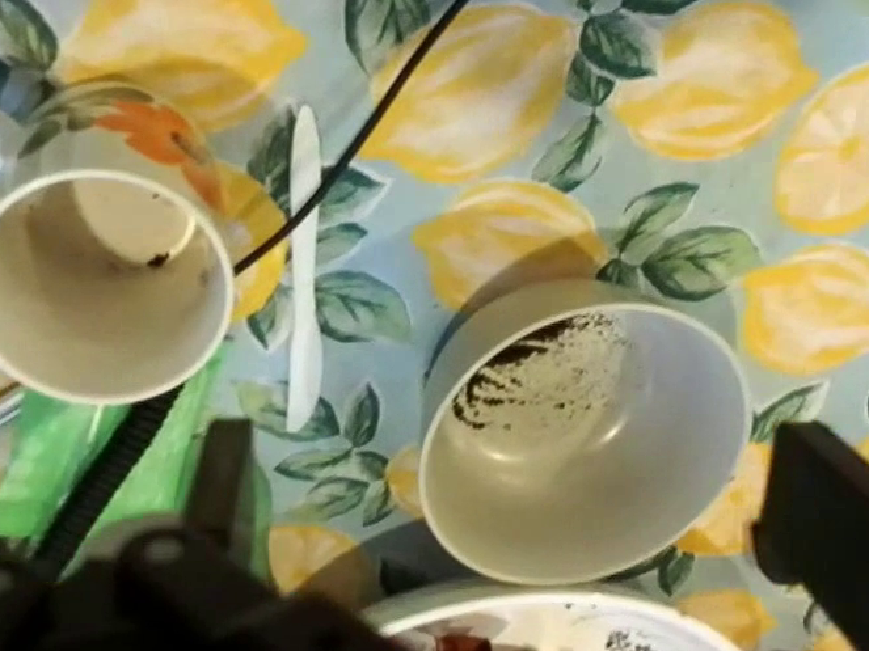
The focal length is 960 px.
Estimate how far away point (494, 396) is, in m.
0.455
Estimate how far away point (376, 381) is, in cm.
45.1
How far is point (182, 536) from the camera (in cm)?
11.8
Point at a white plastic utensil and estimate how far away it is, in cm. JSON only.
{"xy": [306, 139], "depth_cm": 38.8}
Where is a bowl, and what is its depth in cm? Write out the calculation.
Location: (585, 384)
Edges: (425, 431), (747, 431)
Apparent size = 747 - 425 = 322 px
Real size: about 14.0 cm
Distance from the camera = focal length * real size / apparent size = 960 * 14.0 / 322 = 41.7 cm
